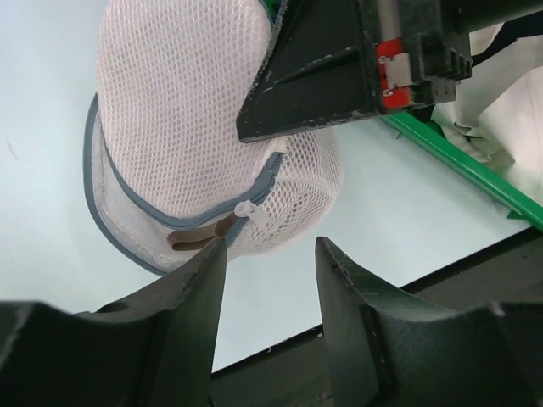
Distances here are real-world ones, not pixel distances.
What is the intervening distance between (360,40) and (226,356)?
32.1 centimetres

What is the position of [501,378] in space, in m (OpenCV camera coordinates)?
(0.024, 0.019, 0.035)

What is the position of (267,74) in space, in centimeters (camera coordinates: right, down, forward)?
(-0.2, -5.1, 13.5)

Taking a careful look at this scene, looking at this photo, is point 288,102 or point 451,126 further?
point 451,126

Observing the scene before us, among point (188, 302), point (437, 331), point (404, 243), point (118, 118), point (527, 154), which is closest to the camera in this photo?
point (437, 331)

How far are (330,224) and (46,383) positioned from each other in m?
0.30

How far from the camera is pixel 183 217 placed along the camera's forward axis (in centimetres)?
19.7

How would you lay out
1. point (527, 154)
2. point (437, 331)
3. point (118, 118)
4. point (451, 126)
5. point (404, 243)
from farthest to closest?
point (404, 243) > point (451, 126) > point (527, 154) > point (118, 118) > point (437, 331)

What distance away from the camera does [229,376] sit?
333mm

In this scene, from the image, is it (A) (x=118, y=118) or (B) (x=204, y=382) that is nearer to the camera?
(B) (x=204, y=382)

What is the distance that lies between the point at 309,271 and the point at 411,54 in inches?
10.27

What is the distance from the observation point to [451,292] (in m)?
0.31

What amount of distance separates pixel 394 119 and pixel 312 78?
166 millimetres

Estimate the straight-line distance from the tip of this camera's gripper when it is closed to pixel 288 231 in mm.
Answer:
54

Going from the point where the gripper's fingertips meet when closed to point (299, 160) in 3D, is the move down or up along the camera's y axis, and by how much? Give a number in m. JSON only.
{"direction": "up", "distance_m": 0.038}

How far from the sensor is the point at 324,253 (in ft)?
0.42

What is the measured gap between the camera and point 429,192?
0.32 m

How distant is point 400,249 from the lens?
0.32 m

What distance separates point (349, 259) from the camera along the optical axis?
0.385 feet

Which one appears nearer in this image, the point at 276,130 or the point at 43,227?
the point at 276,130

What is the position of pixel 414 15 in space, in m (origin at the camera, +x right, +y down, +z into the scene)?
(0.038, -0.048, 0.087)

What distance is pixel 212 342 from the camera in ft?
0.39

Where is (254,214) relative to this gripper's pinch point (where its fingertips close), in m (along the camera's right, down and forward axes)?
(-0.007, -0.011, 0.019)

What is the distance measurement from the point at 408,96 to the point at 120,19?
171 millimetres

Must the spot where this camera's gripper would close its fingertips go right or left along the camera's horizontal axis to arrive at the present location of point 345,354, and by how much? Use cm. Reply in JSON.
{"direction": "right", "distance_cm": 2.2}

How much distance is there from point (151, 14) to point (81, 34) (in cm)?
22.6

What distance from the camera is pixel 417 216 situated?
0.32 m
